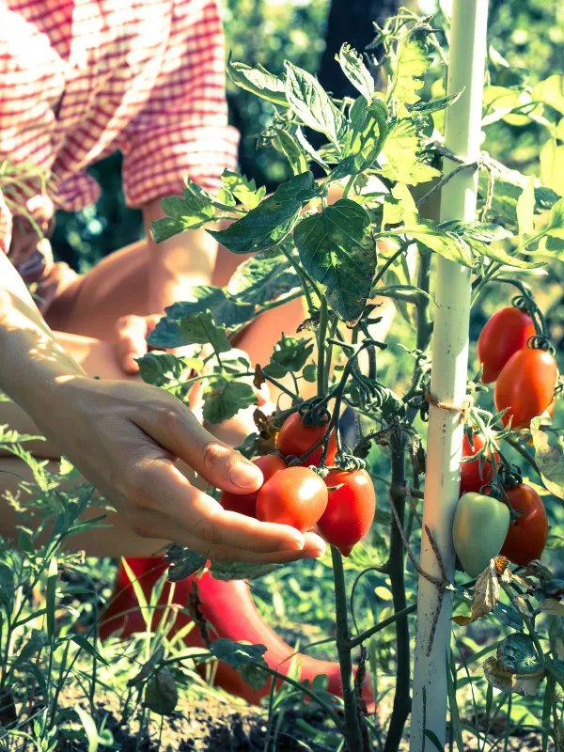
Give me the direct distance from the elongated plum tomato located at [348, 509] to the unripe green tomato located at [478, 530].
3.3 inches
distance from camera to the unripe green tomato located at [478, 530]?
33.6 inches
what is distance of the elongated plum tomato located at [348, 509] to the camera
33.8 inches
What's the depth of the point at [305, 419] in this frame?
34.1 inches
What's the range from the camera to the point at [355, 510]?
33.8 inches
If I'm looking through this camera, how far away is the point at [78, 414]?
34.7 inches
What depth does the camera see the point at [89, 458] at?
34.9 inches
